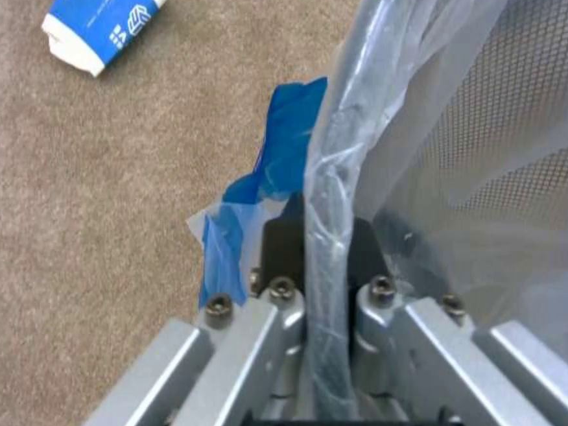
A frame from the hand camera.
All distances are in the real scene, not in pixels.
| measured distance point (515,213) to point (506,24) | 9 centimeters. |
| measured distance point (194,143) to point (397,335) | 31 centimeters. |
| measured distance point (554,366) to point (344,305) | 5 centimeters. |
| point (397,335) distance to camera | 9 centimeters. |
| point (506,24) depth from viewpoint | 16 centimeters. |
